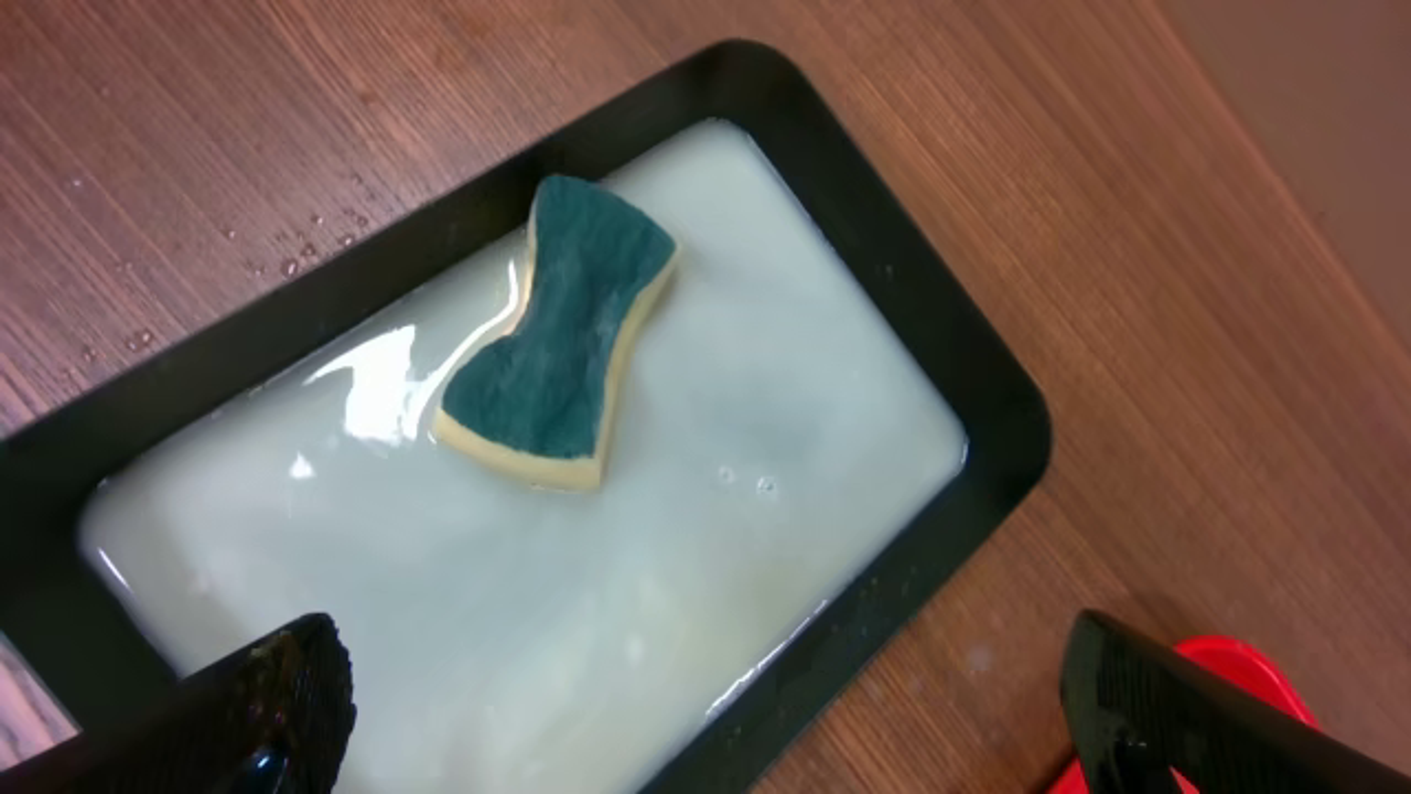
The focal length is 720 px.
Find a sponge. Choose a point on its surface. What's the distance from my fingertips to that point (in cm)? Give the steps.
Where the fingertips would meet: at (698, 651), depth ≈ 9.5 cm
Sponge: at (532, 393), depth ≈ 21.3 cm
Ahead = object depth − fingertip depth = 21.3 − 9.5 = 11.8 cm
Right of the fingertips ≈ -5.0 cm
Down from the fingertips ≈ -3.5 cm
Distance = √(ahead² + right² + down²) = √(11.8² + (-5.0)² + (-3.5)²) = 13.3 cm
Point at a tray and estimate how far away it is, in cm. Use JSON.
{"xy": [737, 84], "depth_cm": 26.7}
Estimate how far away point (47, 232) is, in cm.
21.0
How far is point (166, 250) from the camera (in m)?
0.22
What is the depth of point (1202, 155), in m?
0.37
